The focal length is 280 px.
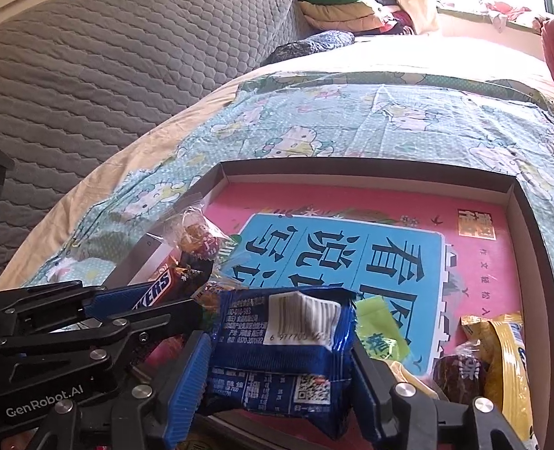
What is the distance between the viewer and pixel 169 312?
0.128m

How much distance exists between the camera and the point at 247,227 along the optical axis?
24.8 centimetres

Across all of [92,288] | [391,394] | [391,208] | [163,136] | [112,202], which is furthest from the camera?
[163,136]

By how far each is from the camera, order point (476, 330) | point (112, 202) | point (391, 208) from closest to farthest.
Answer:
point (476, 330) < point (391, 208) < point (112, 202)

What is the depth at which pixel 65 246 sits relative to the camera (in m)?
0.317

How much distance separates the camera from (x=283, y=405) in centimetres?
7.9

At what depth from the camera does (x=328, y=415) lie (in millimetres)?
74

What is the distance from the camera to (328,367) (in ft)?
0.275

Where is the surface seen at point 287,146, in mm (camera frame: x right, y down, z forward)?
(14, -103, 360)

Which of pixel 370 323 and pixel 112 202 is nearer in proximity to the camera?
pixel 370 323

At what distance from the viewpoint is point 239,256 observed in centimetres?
22.1

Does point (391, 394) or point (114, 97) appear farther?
point (114, 97)

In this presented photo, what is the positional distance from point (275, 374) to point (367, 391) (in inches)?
1.29

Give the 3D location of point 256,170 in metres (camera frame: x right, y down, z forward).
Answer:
(-0.021, -0.058, 0.294)

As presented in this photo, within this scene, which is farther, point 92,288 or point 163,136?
point 163,136

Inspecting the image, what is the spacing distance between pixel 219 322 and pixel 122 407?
2.37 inches

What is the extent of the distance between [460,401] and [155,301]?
6.14 inches

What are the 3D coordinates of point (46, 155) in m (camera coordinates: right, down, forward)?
(-0.505, -0.179, 0.456)

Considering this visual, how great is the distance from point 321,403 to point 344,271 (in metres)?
0.113

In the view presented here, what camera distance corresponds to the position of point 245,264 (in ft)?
0.690

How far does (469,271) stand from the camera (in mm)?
152

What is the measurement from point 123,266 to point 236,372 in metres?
0.165

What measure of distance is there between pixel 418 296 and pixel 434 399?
0.314ft
